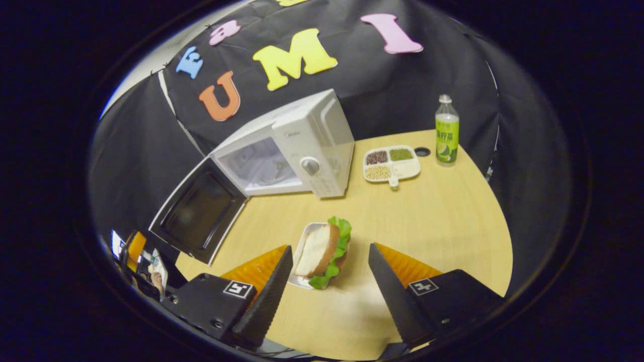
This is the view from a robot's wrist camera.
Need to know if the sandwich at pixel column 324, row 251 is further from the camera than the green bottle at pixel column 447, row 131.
No.
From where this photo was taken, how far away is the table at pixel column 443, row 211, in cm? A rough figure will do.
27 centimetres.
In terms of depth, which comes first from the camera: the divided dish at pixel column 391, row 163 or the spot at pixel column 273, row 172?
The divided dish at pixel column 391, row 163.
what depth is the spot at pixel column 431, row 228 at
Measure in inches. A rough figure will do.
10 inches.
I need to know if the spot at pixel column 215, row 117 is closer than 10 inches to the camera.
No.
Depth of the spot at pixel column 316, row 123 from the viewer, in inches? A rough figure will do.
12 inches.
